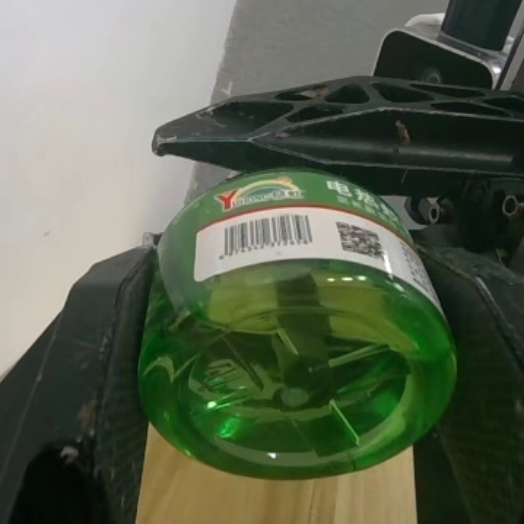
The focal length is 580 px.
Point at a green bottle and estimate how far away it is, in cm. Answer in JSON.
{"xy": [297, 359], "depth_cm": 7.5}
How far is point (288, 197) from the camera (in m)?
0.08
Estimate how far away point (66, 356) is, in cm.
6.5
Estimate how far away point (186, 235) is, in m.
0.08
